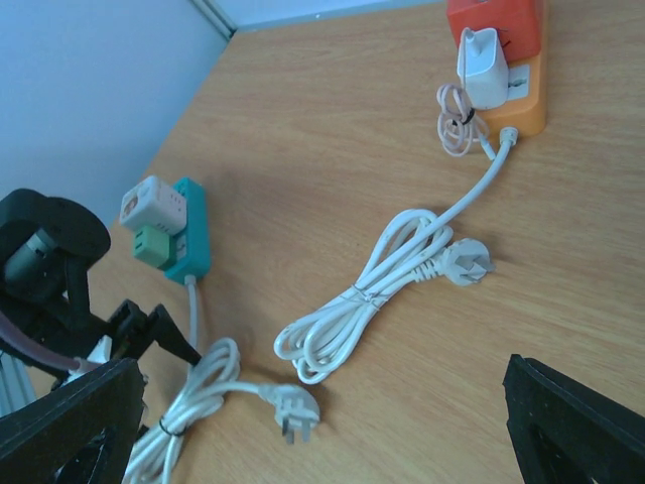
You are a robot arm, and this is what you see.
**Question:** Would it be a mistake to describe the white cube adapter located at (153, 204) as being to the left of the plug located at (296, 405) in this photo?
A) no B) yes
**Answer:** A

**Question:** Of the plug or the white cube adapter, which one would someone be wrong to call the one on the right in this photo?
A) the plug B) the white cube adapter
**Answer:** B

**Question:** A caption banner slides in from one edge of the photo. From which edge, top or bottom, must it come to cover the plug before the white cube adapter?
A) bottom B) top
**Answer:** A

**Question:** Suppose a lens blur is added that grows stronger with distance from the camera. Which of the white cube adapter or the plug would be less blurred?
A) the plug B) the white cube adapter
**Answer:** A

**Question:** Suppose both were swapped for identical balls at the same spots. Which ball would appear larger, the white cube adapter or the plug?
A) the plug B) the white cube adapter
**Answer:** A

